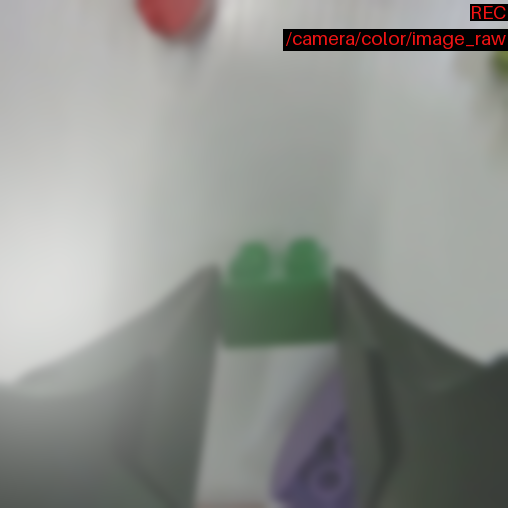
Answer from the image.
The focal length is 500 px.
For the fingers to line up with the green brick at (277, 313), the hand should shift 0.1 centimeters right.
